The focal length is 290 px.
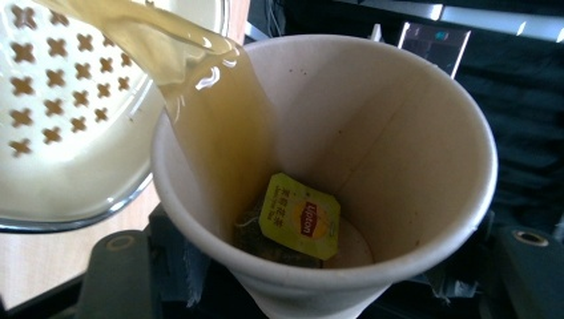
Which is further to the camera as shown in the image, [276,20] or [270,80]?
[276,20]

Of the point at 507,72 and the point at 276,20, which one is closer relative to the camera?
the point at 507,72

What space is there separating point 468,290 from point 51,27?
0.519 ft

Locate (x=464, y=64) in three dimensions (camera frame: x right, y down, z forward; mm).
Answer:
(1090, -564, 1706)

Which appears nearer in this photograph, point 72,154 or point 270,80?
point 270,80

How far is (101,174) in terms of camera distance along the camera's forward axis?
0.123 m

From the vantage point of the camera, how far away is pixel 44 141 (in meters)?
0.112

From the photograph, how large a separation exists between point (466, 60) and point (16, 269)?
2075 millimetres

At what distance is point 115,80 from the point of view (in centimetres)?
13.3

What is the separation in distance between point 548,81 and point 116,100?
2.194 m

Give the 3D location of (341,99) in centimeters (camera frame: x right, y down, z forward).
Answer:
(2.1, -2.1, 10.0)

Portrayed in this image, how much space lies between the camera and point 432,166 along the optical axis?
7.9 cm

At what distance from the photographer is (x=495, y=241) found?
0.067 metres

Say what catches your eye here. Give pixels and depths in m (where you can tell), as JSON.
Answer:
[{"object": "yellow tag", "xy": [299, 215]}, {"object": "cup", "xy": [371, 145]}, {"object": "strainer", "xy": [60, 120], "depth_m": 0.115}]

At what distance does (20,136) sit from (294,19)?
7.215 ft

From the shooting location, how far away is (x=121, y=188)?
0.124m

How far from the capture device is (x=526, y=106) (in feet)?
5.531

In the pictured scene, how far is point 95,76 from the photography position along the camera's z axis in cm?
12.4
